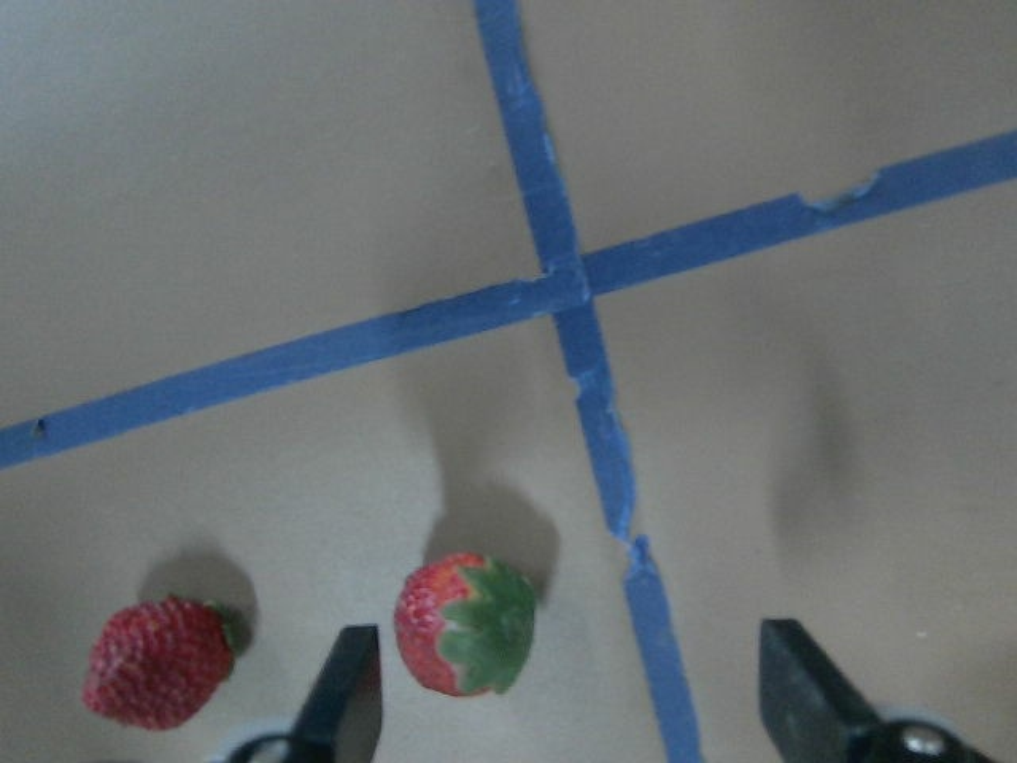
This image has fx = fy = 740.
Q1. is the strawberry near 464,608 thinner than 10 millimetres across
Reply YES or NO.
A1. NO.

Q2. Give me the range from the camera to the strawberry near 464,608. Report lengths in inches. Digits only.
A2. 6.3

